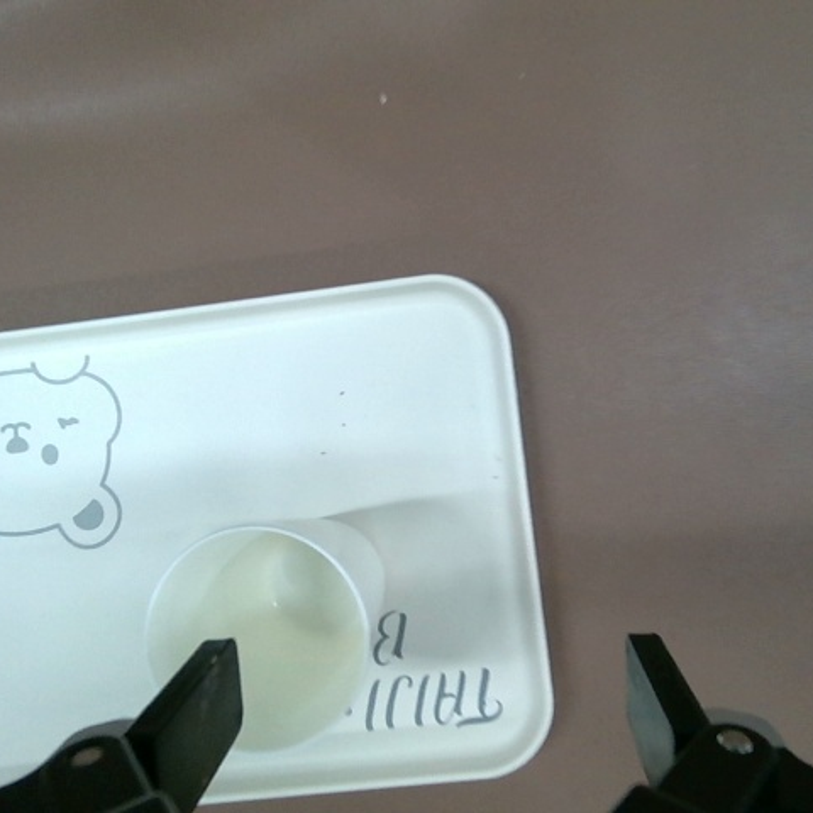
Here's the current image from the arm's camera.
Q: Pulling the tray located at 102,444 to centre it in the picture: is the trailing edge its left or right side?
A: Left.
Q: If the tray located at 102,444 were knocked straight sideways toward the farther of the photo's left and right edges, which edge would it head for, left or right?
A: Right.
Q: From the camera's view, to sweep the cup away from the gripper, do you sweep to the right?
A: No.
